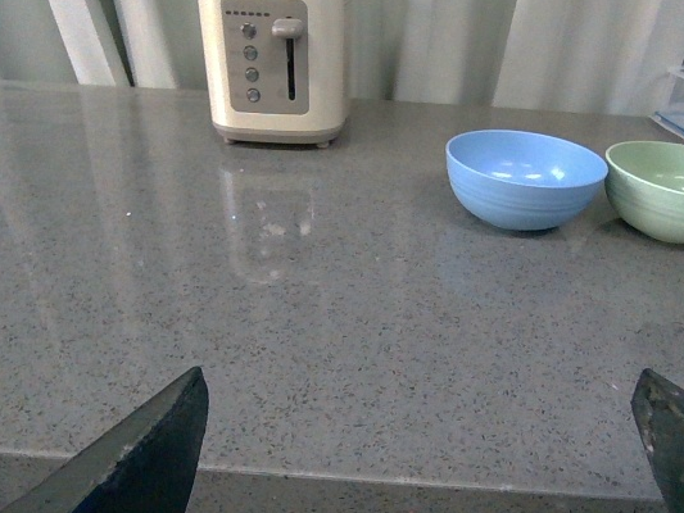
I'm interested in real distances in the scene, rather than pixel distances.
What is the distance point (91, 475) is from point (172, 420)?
0.016 meters

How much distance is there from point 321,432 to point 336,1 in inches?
17.01

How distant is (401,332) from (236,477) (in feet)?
0.419

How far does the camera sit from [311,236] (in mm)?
412

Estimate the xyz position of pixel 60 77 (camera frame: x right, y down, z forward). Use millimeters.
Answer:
(-451, -287, 854)

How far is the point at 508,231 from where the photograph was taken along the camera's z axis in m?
0.425

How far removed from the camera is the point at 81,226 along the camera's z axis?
0.425 m

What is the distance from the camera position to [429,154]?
0.588 metres

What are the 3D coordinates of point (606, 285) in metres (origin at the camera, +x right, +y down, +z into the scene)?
(0.191, 0.021, 0.358)

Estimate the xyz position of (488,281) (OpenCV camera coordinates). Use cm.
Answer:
(10.4, 1.8, 35.8)

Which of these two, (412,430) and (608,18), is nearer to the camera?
(412,430)

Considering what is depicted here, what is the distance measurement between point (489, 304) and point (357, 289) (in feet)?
0.292

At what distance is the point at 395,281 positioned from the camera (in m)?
0.357

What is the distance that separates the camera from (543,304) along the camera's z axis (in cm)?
33.6

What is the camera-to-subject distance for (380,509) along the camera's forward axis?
0.226 m

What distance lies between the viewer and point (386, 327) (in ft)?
1.023

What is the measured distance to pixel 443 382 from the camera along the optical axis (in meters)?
0.271

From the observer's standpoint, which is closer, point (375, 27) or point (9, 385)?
point (9, 385)

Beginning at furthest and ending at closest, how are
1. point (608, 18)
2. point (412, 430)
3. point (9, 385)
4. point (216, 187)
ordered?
point (608, 18) > point (216, 187) > point (9, 385) > point (412, 430)

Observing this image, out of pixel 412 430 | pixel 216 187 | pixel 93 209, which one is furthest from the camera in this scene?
pixel 216 187

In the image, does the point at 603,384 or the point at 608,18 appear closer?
the point at 603,384

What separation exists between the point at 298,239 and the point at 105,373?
0.180m

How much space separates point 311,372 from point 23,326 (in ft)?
0.580
